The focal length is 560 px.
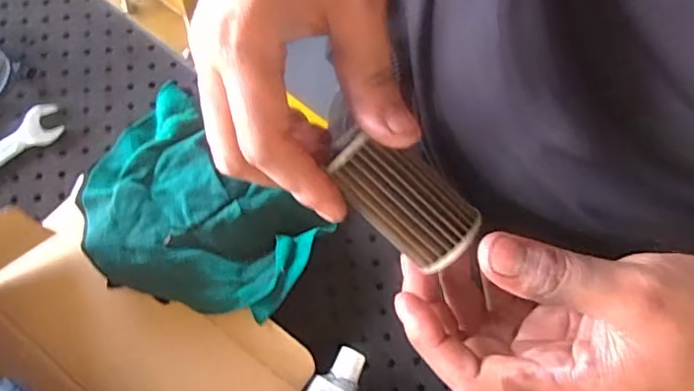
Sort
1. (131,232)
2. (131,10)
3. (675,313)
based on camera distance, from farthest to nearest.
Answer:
1. (131,10)
2. (131,232)
3. (675,313)

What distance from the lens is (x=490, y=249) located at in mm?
230

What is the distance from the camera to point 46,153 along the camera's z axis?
0.367 m

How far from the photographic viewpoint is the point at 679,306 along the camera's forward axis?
0.748 ft

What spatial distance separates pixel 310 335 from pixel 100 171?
16.9cm

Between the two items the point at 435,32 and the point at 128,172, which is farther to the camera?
the point at 435,32

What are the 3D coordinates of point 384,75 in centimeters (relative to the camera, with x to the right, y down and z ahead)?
(1.4, -4.7, 22.0)

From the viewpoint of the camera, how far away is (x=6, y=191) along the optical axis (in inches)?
14.01

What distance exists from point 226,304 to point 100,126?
0.519 ft

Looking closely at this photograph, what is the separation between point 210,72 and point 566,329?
199 mm

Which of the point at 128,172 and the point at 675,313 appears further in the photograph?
the point at 128,172

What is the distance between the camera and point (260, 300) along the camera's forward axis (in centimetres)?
32.9

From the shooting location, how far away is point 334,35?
21.6 cm

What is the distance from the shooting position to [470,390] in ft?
0.789

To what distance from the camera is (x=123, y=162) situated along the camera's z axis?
354mm

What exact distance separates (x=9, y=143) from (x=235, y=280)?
187 mm

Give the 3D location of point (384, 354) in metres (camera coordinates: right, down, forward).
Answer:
(0.022, 0.096, 0.350)

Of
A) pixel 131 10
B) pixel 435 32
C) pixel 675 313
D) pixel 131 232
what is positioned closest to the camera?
pixel 675 313

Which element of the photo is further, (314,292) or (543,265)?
(314,292)

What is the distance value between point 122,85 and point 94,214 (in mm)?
105

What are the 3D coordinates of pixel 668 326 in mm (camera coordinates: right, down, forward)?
(118, 48, 222)

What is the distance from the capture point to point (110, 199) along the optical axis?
33.7cm
